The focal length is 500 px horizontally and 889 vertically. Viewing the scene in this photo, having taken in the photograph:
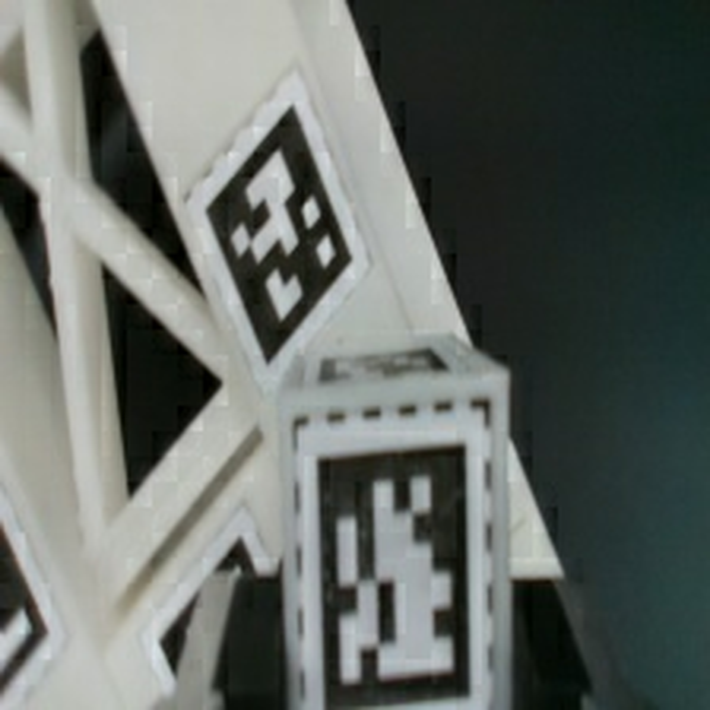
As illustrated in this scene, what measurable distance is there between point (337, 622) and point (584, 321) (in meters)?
0.136

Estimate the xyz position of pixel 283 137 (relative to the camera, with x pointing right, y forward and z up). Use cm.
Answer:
(-1.5, 9.6, 2.3)

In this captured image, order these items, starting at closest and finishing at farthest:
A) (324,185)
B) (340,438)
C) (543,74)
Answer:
(340,438) → (324,185) → (543,74)

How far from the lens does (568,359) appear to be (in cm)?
17.3

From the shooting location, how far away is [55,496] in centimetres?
10.3

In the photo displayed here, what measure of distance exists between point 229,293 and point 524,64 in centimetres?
11.6

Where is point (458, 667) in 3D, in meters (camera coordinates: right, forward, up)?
(0.013, 0.067, -0.024)

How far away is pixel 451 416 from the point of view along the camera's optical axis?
0.209 ft

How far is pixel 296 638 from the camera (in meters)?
0.065

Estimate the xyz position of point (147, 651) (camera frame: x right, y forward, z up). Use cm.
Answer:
(-4.3, 10.1, -3.4)

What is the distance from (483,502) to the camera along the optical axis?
2.56 inches

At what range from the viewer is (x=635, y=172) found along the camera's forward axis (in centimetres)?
17.1

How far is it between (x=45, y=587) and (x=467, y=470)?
0.277 feet

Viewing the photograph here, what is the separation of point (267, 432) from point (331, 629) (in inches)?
1.53

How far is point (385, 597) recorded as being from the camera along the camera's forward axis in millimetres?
66

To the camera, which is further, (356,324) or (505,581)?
(356,324)

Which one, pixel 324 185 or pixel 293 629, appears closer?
pixel 293 629

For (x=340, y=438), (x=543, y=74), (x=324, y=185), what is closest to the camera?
(x=340, y=438)

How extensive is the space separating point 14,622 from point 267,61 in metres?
0.079

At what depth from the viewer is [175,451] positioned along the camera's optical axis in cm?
10.9

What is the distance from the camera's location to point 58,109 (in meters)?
0.104

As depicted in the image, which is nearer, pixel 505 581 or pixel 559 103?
pixel 505 581

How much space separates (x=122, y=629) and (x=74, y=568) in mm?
12
